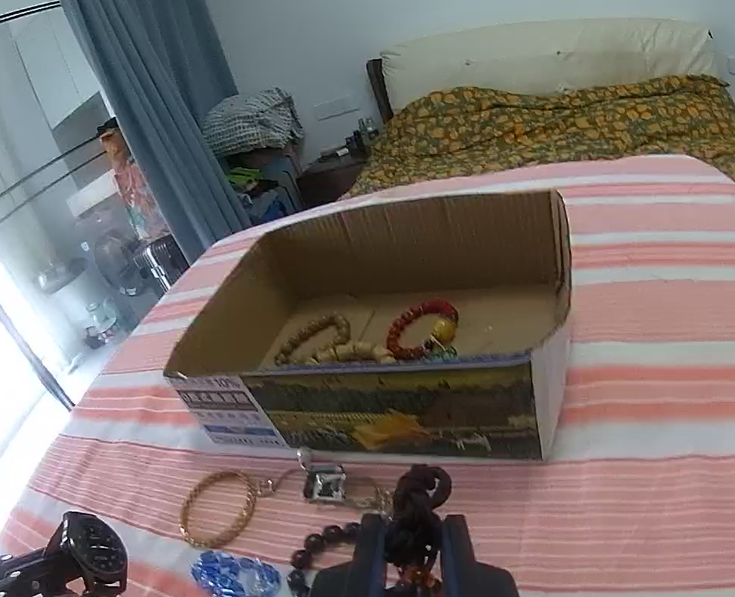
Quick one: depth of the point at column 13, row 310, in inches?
around 94.9 inches
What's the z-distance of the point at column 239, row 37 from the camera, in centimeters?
around 236.9 centimeters
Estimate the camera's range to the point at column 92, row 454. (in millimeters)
around 428 millimeters
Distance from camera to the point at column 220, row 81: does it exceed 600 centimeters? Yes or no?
no
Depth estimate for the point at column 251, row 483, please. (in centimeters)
around 31.6 centimeters
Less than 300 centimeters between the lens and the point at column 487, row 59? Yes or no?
yes
